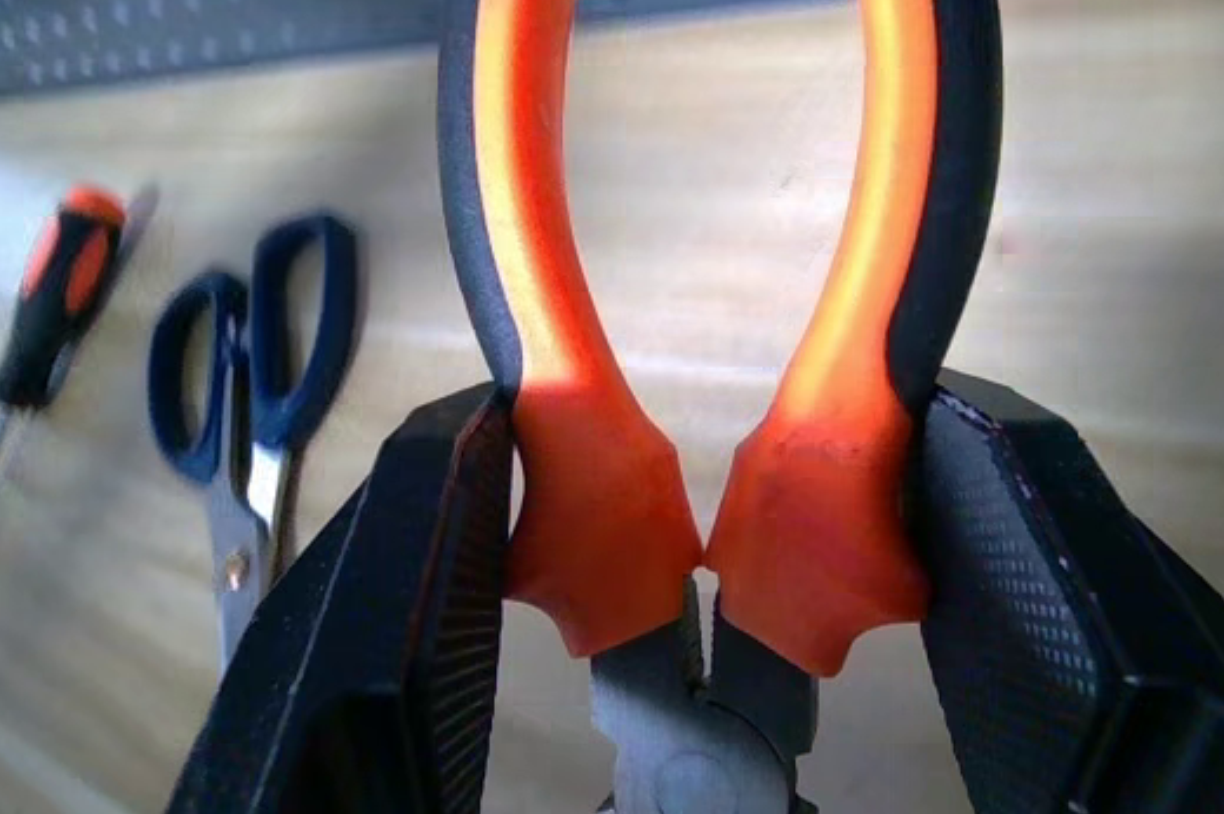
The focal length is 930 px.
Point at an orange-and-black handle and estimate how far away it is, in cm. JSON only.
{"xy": [69, 269], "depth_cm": 34.5}
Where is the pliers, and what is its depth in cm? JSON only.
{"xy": [707, 812], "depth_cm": 8.8}
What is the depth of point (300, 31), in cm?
34.0
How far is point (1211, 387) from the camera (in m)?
0.158
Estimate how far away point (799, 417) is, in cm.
8.3
